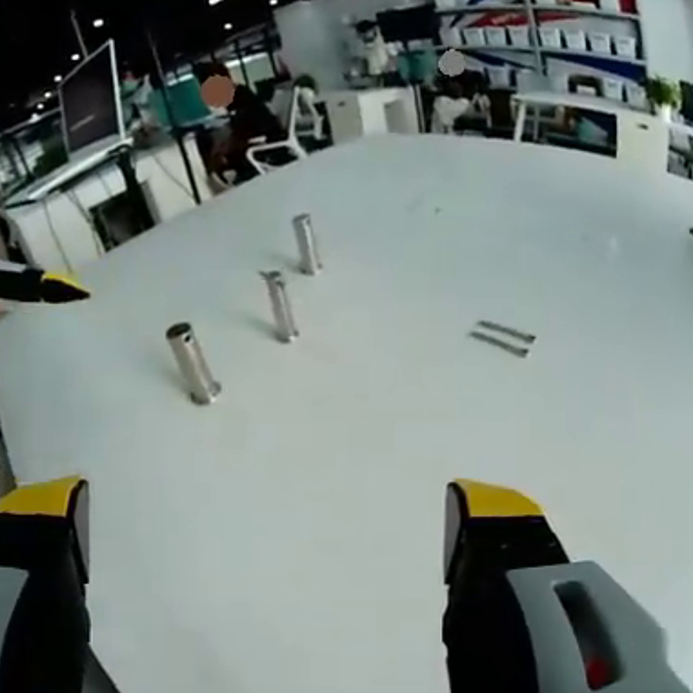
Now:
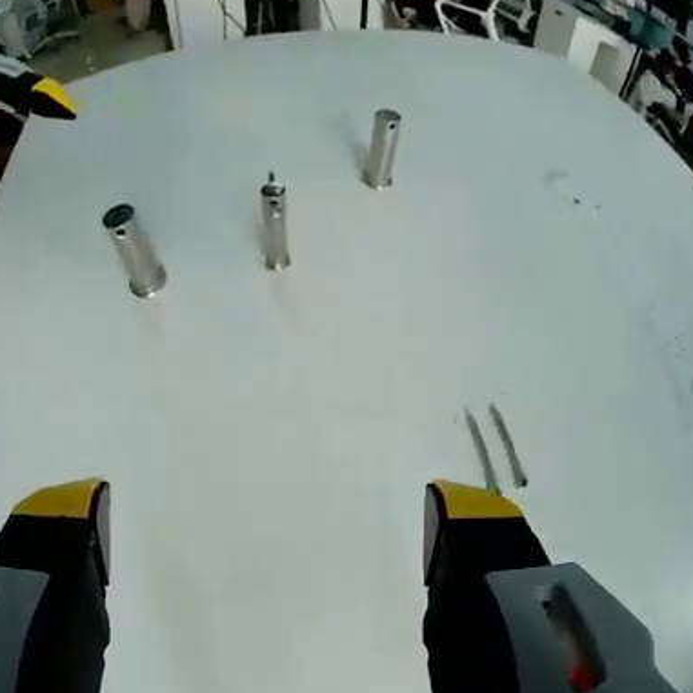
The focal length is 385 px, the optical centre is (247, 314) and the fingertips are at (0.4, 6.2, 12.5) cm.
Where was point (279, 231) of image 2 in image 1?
[285, 307]
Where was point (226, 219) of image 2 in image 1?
[232, 324]
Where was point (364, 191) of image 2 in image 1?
[308, 278]
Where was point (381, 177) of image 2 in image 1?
[314, 264]
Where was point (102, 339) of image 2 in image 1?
[194, 442]
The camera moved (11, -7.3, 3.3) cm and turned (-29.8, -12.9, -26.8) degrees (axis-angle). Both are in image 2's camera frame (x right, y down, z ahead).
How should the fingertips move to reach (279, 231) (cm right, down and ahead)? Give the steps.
Match in image 1: (285, 307)
Lens distortion: small
Without the rotation = (285, 307) rotated by (29.8, 12.9, 26.8) degrees = (440, 132)
Parallax in x = 440 - 279 = 161 px
Pixels from centre = 440 - 247 = 193 px
Depth = (focal length · move right - pixels from centre · move ahead) / parallax = (385 · 11 - 193 · 3.3) / 161 = (4235 - 636.9) / 161 = 3598.1 / 161 = 22.3 cm
Right of the camera = (x - centre x) · depth / focal length = (279 - 247) · 22.3 / 385 = 1.9 cm
Down from the camera = (y - centre y) · depth / focal length = (231 - 314) · 22.3 / 385 = -4.8 cm
From the fingertips = (right, down, depth) - fingertips = (1.9, -4.8, 22.3) - (0.4, 6.2, 12.5) = (1.5, -11.0, 9.8) cm
Would closing now pinch that exact spot? no
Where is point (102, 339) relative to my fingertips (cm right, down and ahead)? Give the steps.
Match in image 1: (194, 442)
Lens distortion: small
Without the rotation = (194, 442) rotated by (29.8, 12.9, 26.8) degrees = (276, 226)
Parallax in x = 276 - 102 = 174 px
Pixels from centre = 276 - 247 = 29 px
Depth = (focal length · move right - pixels from centre · move ahead) / parallax = (385 · 11 - 29 · 3.3) / 174 = (4235 - 95.7) / 174 = 4139.3 / 174 = 23.8 cm
Right of the camera ≈ -9.4 cm
Down from the camera ≈ 1.6 cm
From the fingertips = (right, down, depth) - fingertips = (-9.4, 1.6, 23.8) - (0.4, 6.2, 12.5) = (-9.8, -4.6, 11.3) cm
Would closing now pinch that exact spot? no
